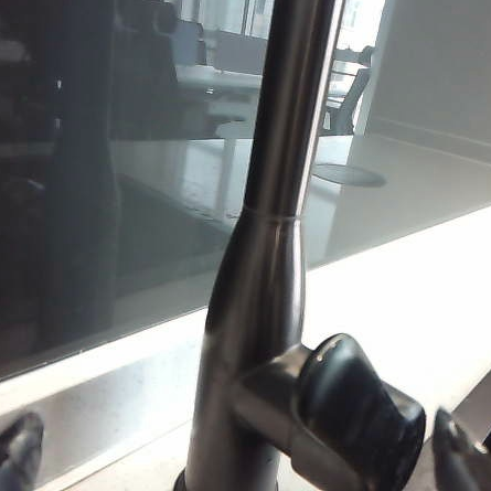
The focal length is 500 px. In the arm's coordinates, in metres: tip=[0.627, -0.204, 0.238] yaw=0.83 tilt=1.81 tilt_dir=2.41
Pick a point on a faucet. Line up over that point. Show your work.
Faucet: pixel (273, 396)
Spot straight below the gripper: below the picture
Error right in the picture ≈ 0.010 m
Error up in the picture ≈ 0.081 m
Picture right, in the arm's axes = (cos(yaw), sin(yaw)) = (cos(0.83), sin(0.83)) = (0.675, 0.738)
Picture up, in the arm's axes = (-sin(yaw), cos(yaw)) = (-0.738, 0.675)
Move = error right × picture right + error up × picture up = 0.010 × (0.675, 0.738) + 0.081 × (-0.738, 0.675) = (-0.053, 0.062) m
New position = tip + move = (0.627, -0.204) + (-0.053, 0.062) = (0.574, -0.142) m
Length of the move = √((-0.053)² + 0.062²) = 0.082 m
Lined up before moving (within 0.02 m)? 0.082 ≥ 0.02, so no
